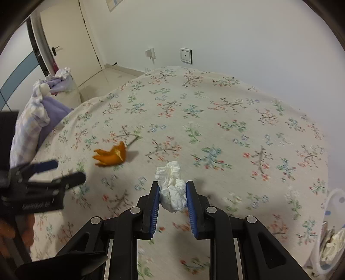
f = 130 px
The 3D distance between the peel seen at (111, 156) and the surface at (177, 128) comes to 11.9 centimetres.
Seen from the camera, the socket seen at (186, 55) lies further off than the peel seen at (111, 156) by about 39.1 centimetres.
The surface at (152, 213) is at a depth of 7.6 centimetres.
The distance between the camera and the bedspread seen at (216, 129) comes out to 21.3 centimetres.
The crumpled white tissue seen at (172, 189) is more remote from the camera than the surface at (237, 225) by 4.2 centimetres.
